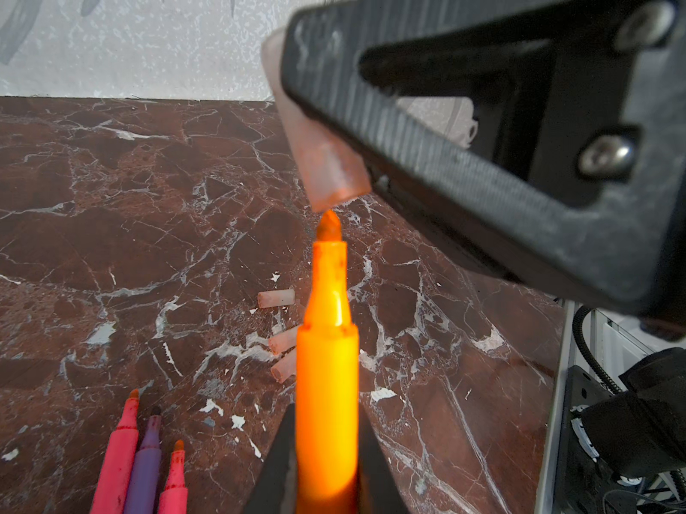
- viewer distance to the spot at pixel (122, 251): 10.6 inches
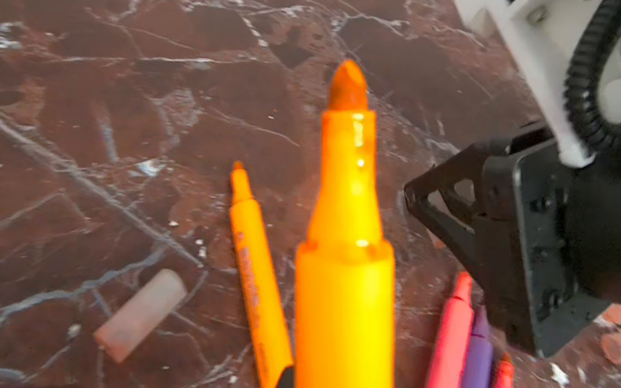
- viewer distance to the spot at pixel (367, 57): 13.5 inches
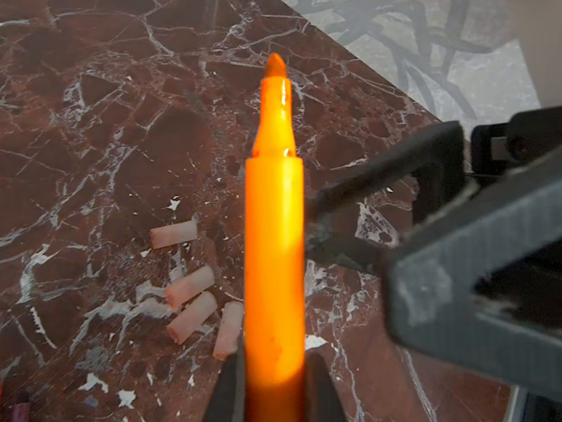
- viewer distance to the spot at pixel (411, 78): 24.7 inches
